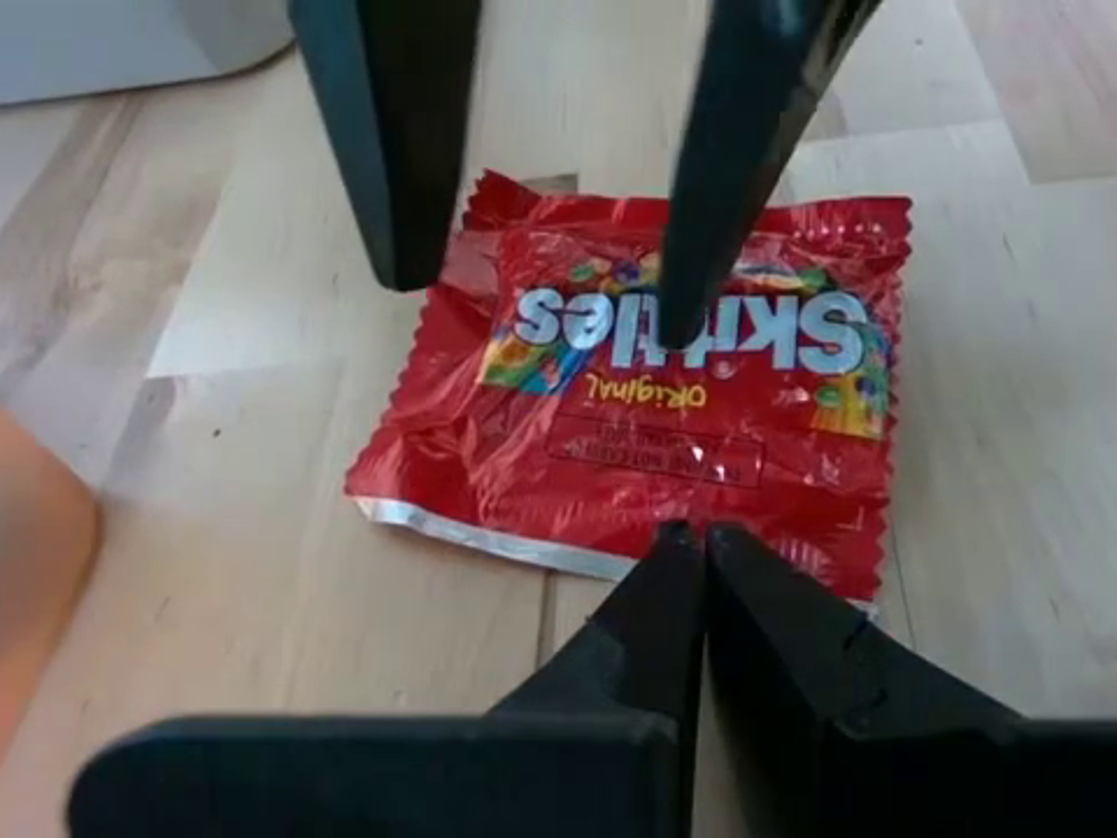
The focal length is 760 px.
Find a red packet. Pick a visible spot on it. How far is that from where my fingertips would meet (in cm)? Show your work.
Where the fingertips would meet: at (707, 557), depth ≈ 11.0 cm
Red packet: at (566, 434), depth ≈ 11.2 cm
Ahead = object depth - fingertip depth = 11.2 - 11.0 = 0.2 cm
Right of the fingertips ≈ -2.1 cm
Down from the fingertips ≈ -1.8 cm
Distance = √(ahead² + right² + down²) = √(0.2² + (-2.1)² + (-1.8)²) = 2.8 cm
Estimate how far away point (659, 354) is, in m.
0.116
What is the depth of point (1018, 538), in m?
0.098
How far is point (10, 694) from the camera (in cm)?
11.2
